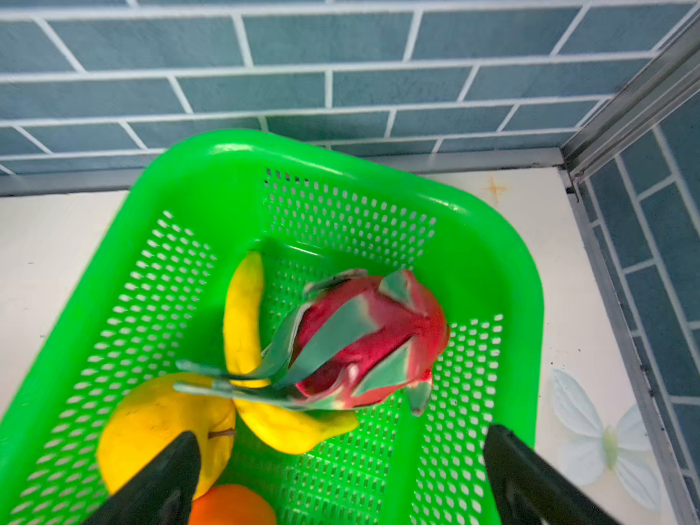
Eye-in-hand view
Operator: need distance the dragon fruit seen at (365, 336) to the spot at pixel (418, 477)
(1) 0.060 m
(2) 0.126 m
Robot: (2) 0.126 m
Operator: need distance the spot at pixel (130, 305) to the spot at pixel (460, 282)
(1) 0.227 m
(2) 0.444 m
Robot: (1) 0.227 m
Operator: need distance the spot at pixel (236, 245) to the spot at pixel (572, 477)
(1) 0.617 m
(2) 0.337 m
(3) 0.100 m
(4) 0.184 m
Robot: (2) 0.337 m
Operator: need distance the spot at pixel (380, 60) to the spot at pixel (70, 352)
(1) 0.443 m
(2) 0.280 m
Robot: (2) 0.280 m
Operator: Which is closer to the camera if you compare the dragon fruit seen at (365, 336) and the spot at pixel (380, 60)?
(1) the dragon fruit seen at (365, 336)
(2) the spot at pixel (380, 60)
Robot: (1) the dragon fruit seen at (365, 336)
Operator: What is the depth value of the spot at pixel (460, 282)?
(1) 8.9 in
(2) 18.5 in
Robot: (1) 8.9 in
